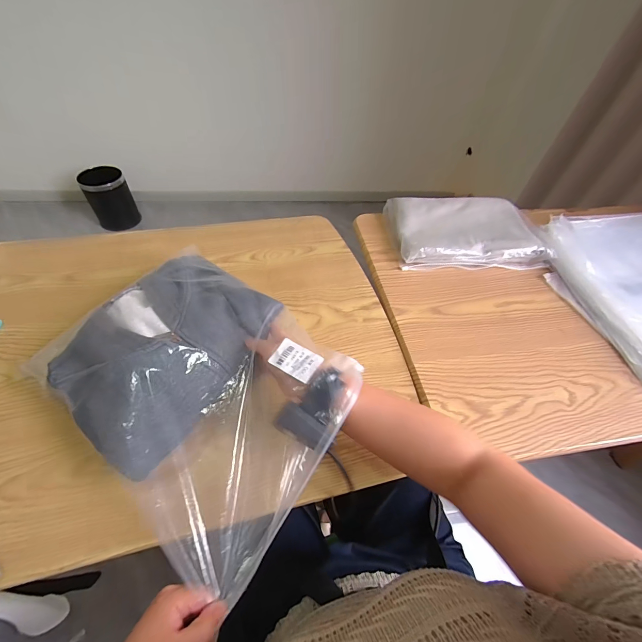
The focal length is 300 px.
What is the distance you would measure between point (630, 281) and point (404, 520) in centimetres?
67.4

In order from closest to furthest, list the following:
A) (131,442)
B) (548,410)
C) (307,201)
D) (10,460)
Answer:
(131,442)
(10,460)
(548,410)
(307,201)

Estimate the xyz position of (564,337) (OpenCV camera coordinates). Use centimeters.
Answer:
(44.6, 3.2, 56.7)

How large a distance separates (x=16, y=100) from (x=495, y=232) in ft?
8.22

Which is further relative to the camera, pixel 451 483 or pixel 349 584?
pixel 349 584

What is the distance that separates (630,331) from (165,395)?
2.563 ft

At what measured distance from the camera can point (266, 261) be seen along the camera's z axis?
63.4 centimetres

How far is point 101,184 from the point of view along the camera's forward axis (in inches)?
64.90

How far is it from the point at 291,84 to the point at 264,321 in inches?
90.53

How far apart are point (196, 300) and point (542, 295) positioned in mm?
666

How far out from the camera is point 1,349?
1.514 ft

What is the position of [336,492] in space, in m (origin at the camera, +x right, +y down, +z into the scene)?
(0.019, 0.217, 0.373)

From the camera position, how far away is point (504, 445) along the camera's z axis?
43.4 cm

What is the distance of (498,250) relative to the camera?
2.145 feet

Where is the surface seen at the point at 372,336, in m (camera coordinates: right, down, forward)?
(0.090, 0.030, 0.539)

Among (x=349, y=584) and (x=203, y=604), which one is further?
(x=349, y=584)

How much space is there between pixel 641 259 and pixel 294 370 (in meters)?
0.82

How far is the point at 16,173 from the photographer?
6.088 ft

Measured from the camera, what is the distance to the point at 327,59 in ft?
6.41

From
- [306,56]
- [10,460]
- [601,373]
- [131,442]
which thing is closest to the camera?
[131,442]

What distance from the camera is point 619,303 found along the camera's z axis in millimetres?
601

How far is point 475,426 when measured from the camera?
1.471 ft

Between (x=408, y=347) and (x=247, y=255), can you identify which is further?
(x=247, y=255)
